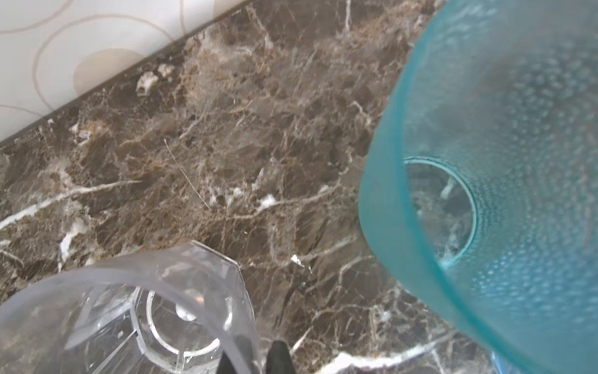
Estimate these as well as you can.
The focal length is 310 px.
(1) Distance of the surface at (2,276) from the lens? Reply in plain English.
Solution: About 173 millimetres.
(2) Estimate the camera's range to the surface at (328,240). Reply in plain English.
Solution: I'd estimate 170 millimetres.
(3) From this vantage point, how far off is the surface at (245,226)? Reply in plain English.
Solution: It's 172 millimetres away.
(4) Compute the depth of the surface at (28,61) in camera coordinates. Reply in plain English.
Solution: Approximately 166 millimetres.
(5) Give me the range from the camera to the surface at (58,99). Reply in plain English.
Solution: The camera is 196 millimetres from the surface at (58,99).
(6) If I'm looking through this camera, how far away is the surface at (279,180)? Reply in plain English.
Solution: The depth is 175 millimetres.
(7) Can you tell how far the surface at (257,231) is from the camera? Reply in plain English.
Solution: 172 millimetres.
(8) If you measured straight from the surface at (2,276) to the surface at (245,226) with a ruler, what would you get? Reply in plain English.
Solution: Estimated: 163 millimetres.
